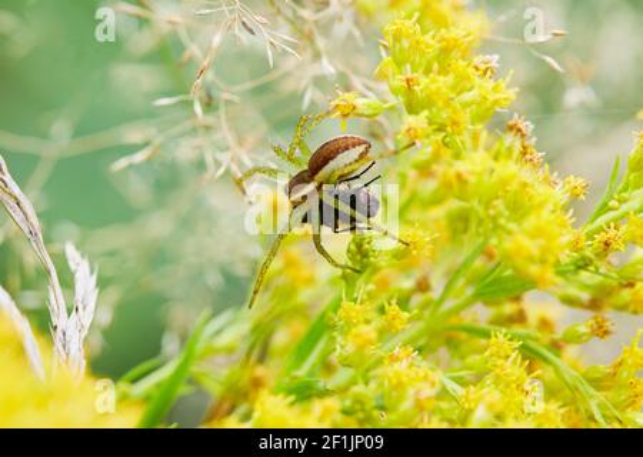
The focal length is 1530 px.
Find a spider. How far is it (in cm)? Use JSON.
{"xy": [323, 192], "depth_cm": 15.1}
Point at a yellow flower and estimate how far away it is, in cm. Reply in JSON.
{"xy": [355, 106], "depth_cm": 15.4}
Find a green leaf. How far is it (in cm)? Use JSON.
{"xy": [173, 380], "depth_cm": 15.5}
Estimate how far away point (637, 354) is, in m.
0.151
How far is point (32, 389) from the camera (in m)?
0.131
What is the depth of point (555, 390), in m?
0.156
